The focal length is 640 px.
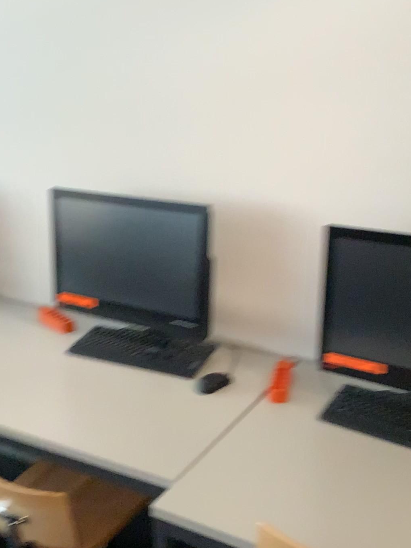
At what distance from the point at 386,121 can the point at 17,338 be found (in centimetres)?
130

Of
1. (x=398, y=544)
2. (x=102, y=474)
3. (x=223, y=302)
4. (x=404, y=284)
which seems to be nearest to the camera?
(x=398, y=544)

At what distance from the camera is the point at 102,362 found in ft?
6.20

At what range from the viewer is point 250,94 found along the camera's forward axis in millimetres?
1835

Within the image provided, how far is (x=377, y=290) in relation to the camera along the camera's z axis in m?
1.56

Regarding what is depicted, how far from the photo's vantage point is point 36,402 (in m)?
1.68

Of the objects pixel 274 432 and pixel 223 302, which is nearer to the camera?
pixel 274 432

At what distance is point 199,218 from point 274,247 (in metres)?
0.27

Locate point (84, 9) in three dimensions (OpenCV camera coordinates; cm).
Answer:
(-38, -82, 206)

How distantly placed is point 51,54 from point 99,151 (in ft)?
1.15

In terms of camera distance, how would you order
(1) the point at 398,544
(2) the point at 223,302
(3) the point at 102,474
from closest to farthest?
(1) the point at 398,544, (3) the point at 102,474, (2) the point at 223,302

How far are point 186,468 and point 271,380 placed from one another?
0.45m

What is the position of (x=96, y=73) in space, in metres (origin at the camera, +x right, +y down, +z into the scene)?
(-0.35, -0.64, 2.10)

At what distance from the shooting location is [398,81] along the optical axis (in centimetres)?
161

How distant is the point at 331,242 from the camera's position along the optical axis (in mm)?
1793

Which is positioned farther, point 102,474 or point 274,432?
point 102,474

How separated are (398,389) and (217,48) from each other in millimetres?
1069

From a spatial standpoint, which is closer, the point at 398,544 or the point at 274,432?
the point at 398,544

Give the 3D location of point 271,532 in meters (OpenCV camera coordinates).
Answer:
(0.12, 0.46, 1.13)

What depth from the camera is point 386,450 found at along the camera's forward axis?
142cm

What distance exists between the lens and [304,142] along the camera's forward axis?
70.4 inches

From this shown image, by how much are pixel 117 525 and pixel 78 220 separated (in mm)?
921

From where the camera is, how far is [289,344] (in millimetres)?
1960
